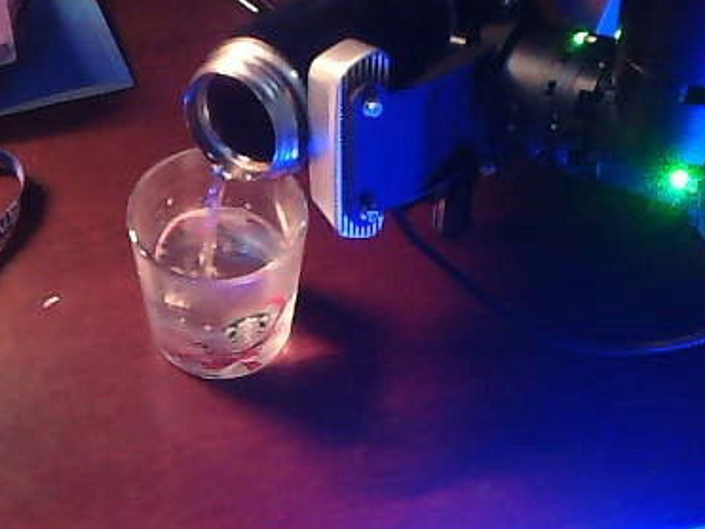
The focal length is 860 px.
How far into the scene is the point at (392, 257), counting from the camera?
Answer:
0.487 m.
depth from camera for the black thermos at (276, 88)
Answer:
0.319 m.
How far is the point at (534, 514) from me, looking through this camera?
Answer:
0.409 m.
distance camera the point at (69, 400)
Answer:
0.415 m.
How do the point at (173, 459) and the point at (187, 42) compare, which is closer to the camera?
Answer:
The point at (173, 459).
Please report the distance between the lens and the point at (37, 27).
Answer:
0.544 m.
The point at (656, 316) is how far from the camera?
Answer:
0.484 m.
Estimate the distance that separates the point at (392, 257) and the black thermos at (276, 88).
Answer:
0.186 m.
